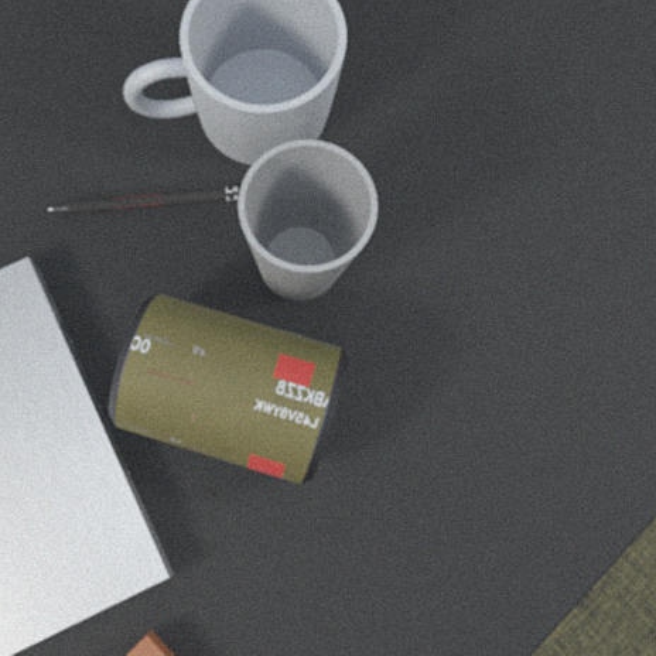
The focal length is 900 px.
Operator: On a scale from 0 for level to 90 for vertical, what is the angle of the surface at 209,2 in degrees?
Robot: about 88 degrees
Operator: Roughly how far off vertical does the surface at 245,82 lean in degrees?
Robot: about 90 degrees
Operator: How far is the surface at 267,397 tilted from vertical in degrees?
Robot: about 85 degrees
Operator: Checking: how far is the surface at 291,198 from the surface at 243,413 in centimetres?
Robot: about 12.5cm
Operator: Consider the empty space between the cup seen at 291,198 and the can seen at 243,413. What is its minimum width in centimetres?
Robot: about 2.3cm
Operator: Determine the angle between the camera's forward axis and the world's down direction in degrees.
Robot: about 12 degrees
